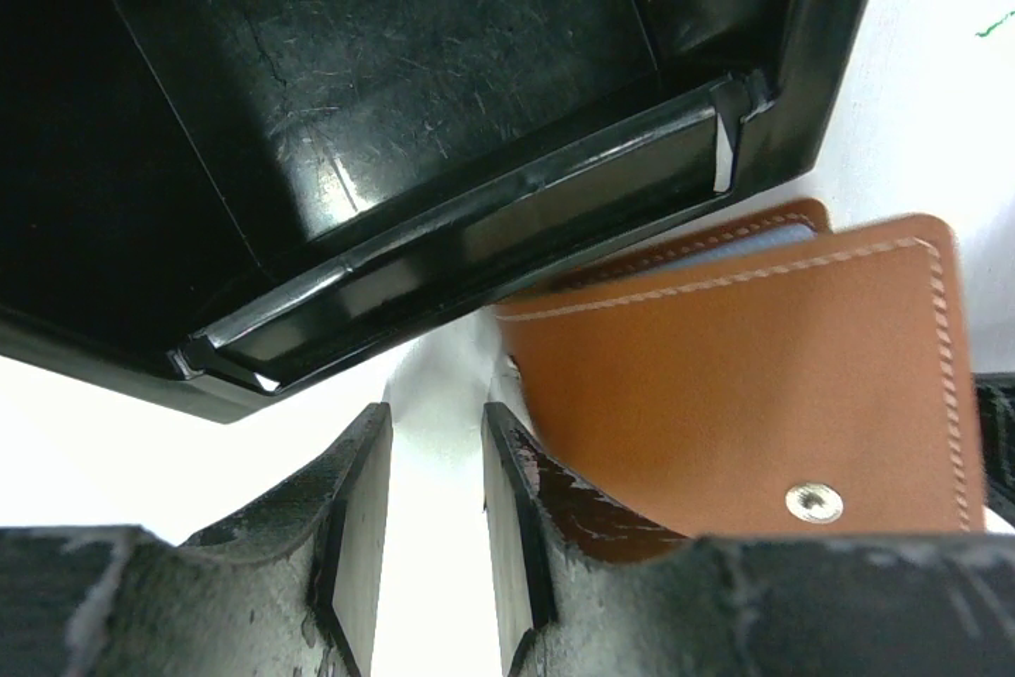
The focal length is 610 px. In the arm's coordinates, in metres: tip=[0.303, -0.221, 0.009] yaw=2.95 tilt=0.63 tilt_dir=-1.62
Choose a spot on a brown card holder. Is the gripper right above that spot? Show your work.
Brown card holder: pixel (743, 380)
Where the gripper would land: (437, 409)
Error right in the image ≈ 0.061 m
Error up in the image ≈ 0.019 m
Image right, in the arm's axes = (cos(yaw), sin(yaw)) = (cos(2.95), sin(2.95)) = (-0.982, 0.190)
Image up, in the arm's axes = (-sin(yaw), cos(yaw)) = (-0.190, -0.982)
Move = error right × image right + error up × image up = 0.061 × (-0.982, 0.190) + 0.019 × (-0.190, -0.982) = (-0.064, -0.007) m
New position = tip + move = (0.303, -0.221) + (-0.064, -0.007) = (0.239, -0.228) m
Length of the move = √((-0.064)² + (-0.007)²) = 0.064 m
Lined up (within 0.02 m)? 0.064 ≥ 0.02, so no
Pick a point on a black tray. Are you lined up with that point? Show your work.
Black tray: pixel (182, 196)
Where the gripper would land: (437, 409)
Error right in the image ≈ -0.053 m
Error up in the image ≈ 0.053 m
Image right, in the arm's axes = (cos(yaw), sin(yaw)) = (cos(2.95), sin(2.95)) = (-0.982, 0.190)
Image up, in the arm's axes = (-sin(yaw), cos(yaw)) = (-0.190, -0.982)
Move = error right × image right + error up × image up = -0.053 × (-0.982, 0.190) + 0.053 × (-0.190, -0.982) = (0.042, -0.062) m
New position = tip + move = (0.303, -0.221) + (0.042, -0.062) = (0.345, -0.283) m
Length of the move = √(0.042² + (-0.062)²) = 0.075 m
Lined up (within 0.02 m)? 0.075 ≥ 0.02, so no
